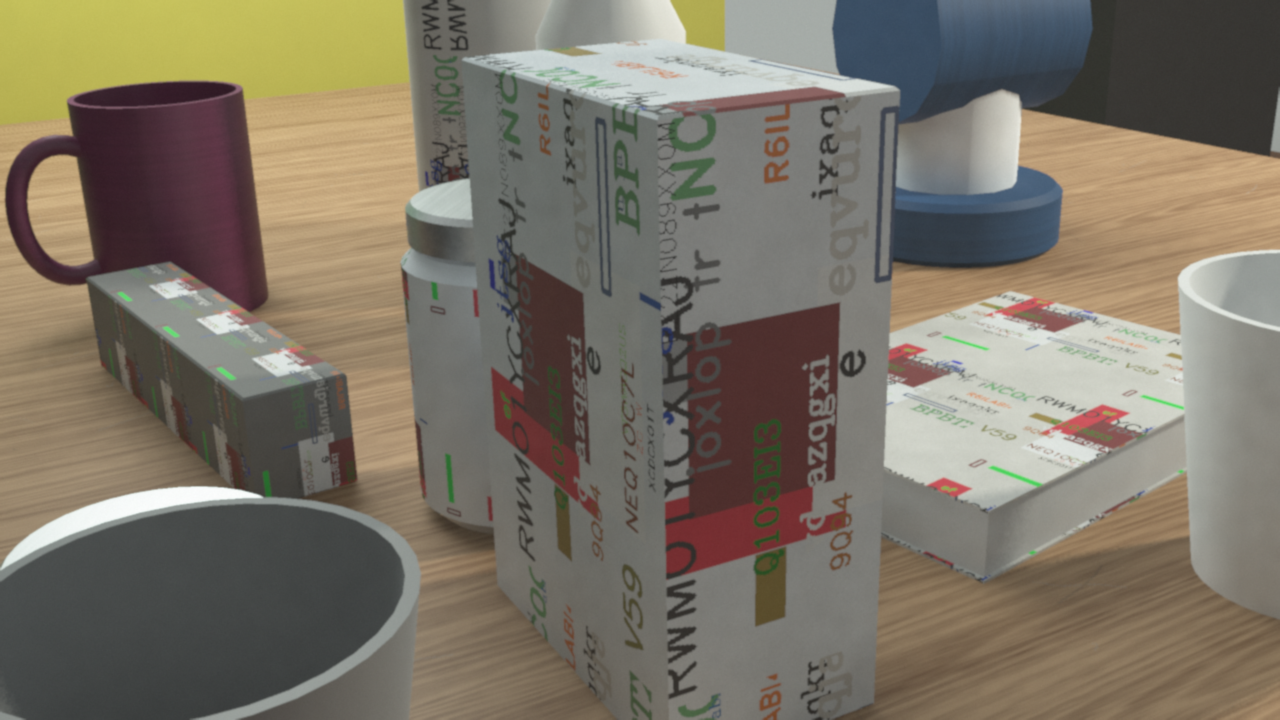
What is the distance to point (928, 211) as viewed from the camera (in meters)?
0.719

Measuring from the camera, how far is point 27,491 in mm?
494

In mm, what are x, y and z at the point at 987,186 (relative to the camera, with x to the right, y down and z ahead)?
(190, -95, 738)

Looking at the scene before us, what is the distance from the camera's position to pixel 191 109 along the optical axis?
0.636 meters

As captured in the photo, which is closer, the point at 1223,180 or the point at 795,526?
the point at 795,526

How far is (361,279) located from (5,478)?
10.28 inches

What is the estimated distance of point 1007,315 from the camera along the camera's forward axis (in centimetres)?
57.6

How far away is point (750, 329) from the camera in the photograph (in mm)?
301

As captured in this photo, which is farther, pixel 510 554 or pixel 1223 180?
pixel 1223 180

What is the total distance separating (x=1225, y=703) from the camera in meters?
0.355

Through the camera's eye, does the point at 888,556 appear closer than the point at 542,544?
No

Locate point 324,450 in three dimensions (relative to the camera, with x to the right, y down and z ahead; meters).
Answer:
(-0.113, 0.032, 0.483)

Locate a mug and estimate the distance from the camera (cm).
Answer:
(155,186), 64.0 cm

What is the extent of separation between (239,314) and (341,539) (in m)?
0.285

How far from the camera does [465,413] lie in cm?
43.4

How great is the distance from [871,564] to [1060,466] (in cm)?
12.2

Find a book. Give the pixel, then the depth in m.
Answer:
(1024, 428), 0.464 m

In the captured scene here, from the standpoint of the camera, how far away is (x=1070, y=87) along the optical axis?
2.637m
